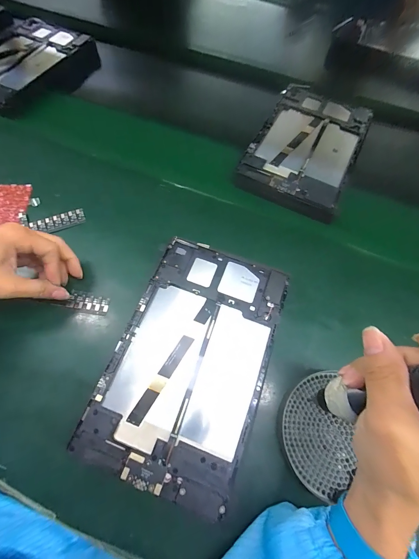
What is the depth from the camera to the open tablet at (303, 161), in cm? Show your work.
Edges: (324, 97), (279, 205)
Actual size parallel to the image plane: about 18.6 cm
Size in pixels = sqrt((324 - 279)^2 + (205 - 97)^2) = 117 px
Focal length: about 270 px
Distance = focal length * actual size / size in pixels = 270 * 18.6 / 117 = 42.9 cm
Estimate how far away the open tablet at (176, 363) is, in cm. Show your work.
Edges: (243, 259), (141, 491)
Actual size parallel to the image plane: about 26.2 cm
Size in pixels = sqrt((243 - 141)^2 + (491 - 259)^2) = 253 px
Distance = focal length * actual size / size in pixels = 270 * 26.2 / 253 = 28.0 cm
